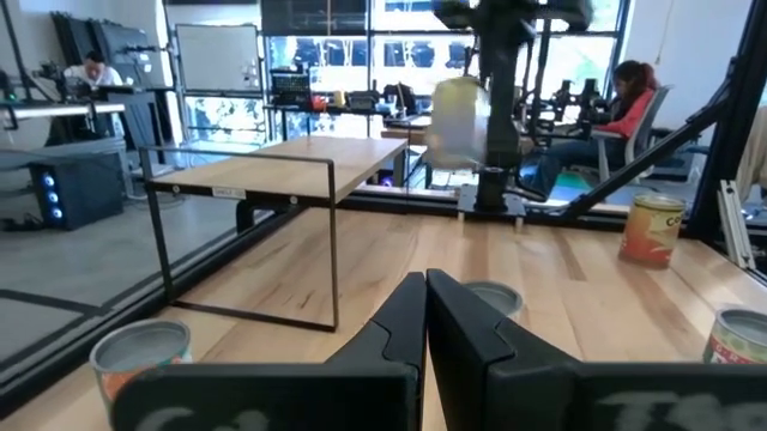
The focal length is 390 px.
(1) Please, the length of the can near 651,231 in metres? No need to be exact.
Solution: 0.11 metres
(2) What's the depth of the can near 651,231 in this frame in metres? No need to be exact.
Solution: 0.57 metres
